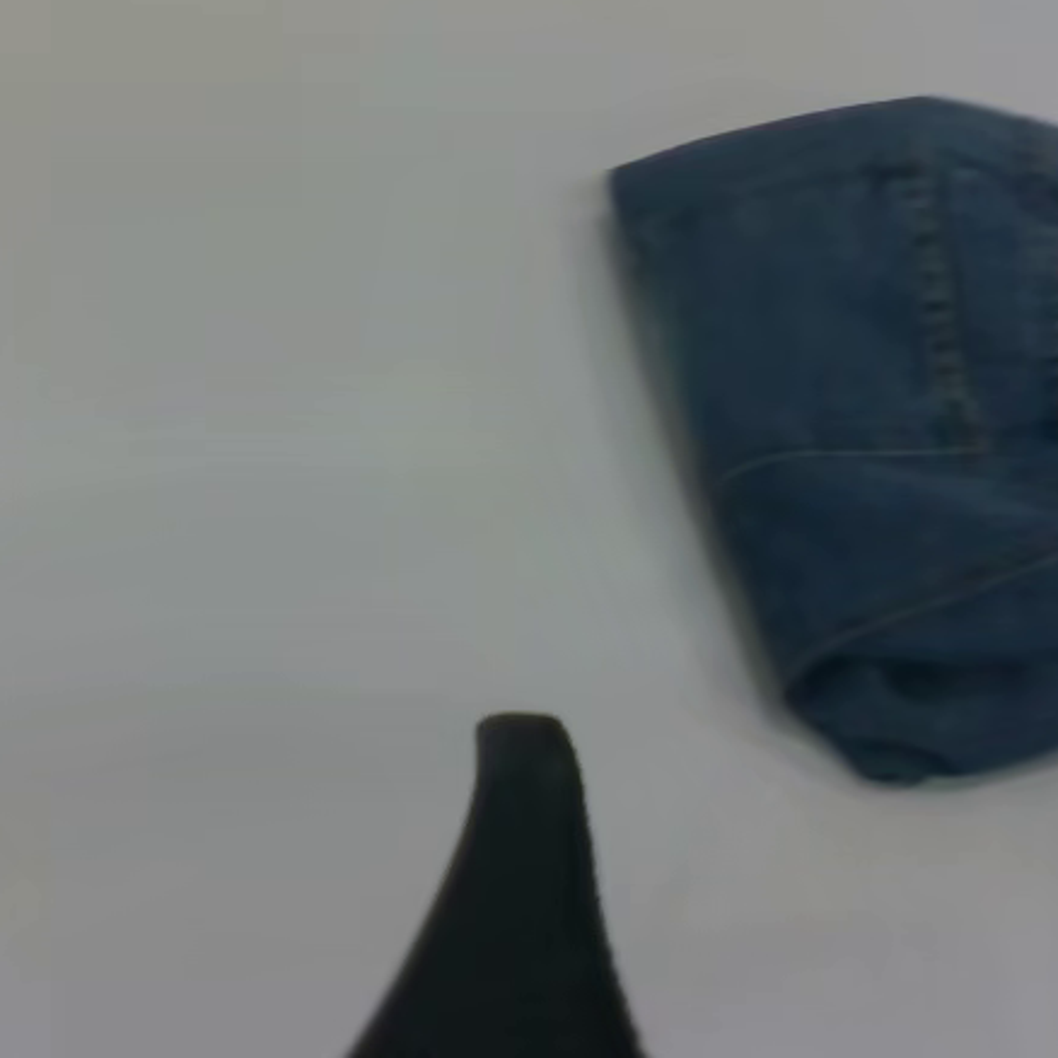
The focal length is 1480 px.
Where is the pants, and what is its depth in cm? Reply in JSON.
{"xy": [916, 409], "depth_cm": 53.3}
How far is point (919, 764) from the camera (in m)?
0.495
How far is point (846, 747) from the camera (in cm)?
50.1
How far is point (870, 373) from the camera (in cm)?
53.9
